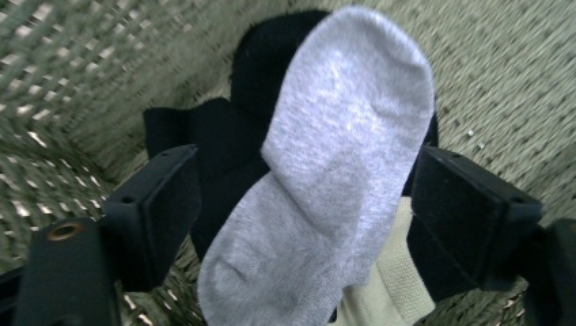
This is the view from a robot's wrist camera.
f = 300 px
Question: depth of point column 226, row 294
(Unit: millimeters) Roughly is fine.
Answer: 128

Question: What distance is point column 98, row 127 from the camera at, in millimeters? Roughly is fine.
Answer: 180

Question: Tell me the distance from the camera to point column 199, row 131. (Unit: millimeters) Roughly is fine.
Answer: 149

Question: What distance is point column 211, row 311 from the camera at, in millimeters? Roughly is fine.
Answer: 125

Question: Estimate the camera's range to point column 461, row 140. (Unit: millimeters) Roughly is fine.
Answer: 177

Question: Work out which of point column 2, row 192 and point column 102, row 165 is closer to the camera.
Answer: point column 2, row 192

